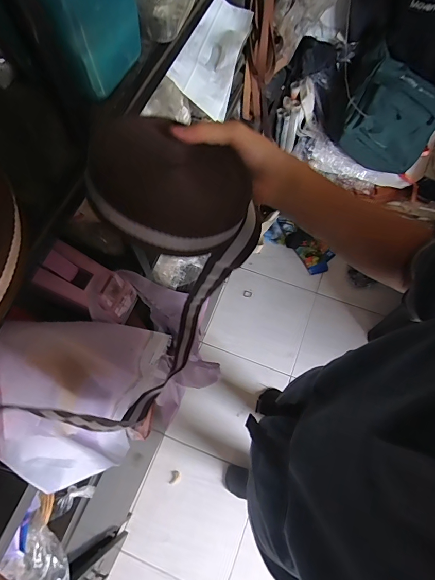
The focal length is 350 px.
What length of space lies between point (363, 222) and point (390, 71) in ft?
3.47

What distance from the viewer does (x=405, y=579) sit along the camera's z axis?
0.20 metres

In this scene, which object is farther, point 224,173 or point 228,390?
point 228,390

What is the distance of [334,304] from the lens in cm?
155.8

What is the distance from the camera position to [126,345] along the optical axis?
561 millimetres

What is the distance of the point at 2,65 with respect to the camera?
1.272 feet

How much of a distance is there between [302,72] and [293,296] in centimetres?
86.2

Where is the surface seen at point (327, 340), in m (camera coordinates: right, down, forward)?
(0.469, 0.219, 1.501)

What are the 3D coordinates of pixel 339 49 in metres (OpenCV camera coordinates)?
(0.415, -0.817, 1.217)

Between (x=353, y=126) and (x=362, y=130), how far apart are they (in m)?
0.03

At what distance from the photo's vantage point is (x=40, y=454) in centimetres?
49.0

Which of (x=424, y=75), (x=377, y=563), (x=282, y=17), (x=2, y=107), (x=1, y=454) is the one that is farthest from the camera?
(x=424, y=75)

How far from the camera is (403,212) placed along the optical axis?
1391 millimetres

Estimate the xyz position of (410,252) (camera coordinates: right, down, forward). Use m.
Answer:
(0.225, -0.042, 0.411)

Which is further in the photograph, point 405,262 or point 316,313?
point 316,313

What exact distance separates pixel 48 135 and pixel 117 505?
131.6 cm

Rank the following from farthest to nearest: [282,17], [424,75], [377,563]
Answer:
[424,75], [282,17], [377,563]

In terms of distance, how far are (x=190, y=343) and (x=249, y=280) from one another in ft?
3.13

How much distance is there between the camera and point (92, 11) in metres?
0.33

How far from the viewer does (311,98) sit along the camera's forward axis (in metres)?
1.23

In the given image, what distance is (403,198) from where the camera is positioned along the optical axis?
4.462 feet

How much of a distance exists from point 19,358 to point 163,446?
1.00 m

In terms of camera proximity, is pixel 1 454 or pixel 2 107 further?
pixel 1 454
